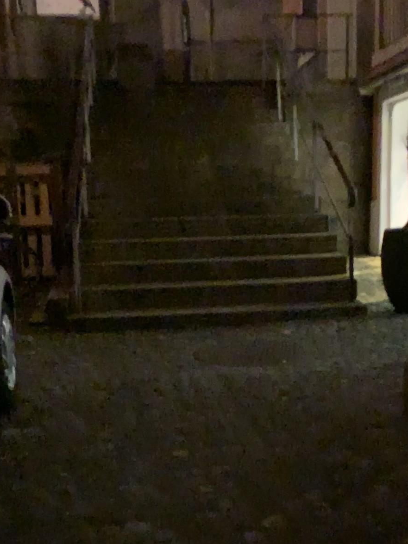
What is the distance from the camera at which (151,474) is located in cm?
291

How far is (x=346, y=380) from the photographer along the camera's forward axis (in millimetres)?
3956

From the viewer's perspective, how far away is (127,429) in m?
3.38

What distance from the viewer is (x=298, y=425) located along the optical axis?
3353 mm

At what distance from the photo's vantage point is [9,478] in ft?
9.64

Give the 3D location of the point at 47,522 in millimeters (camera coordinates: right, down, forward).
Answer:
(-552, 889, 2556)

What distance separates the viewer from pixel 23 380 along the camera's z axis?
4.15 meters

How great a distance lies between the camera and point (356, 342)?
4747 millimetres

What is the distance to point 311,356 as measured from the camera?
4475mm

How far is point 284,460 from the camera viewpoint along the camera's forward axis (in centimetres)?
299

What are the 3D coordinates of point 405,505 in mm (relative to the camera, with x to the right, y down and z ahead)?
(725, 841, 2571)
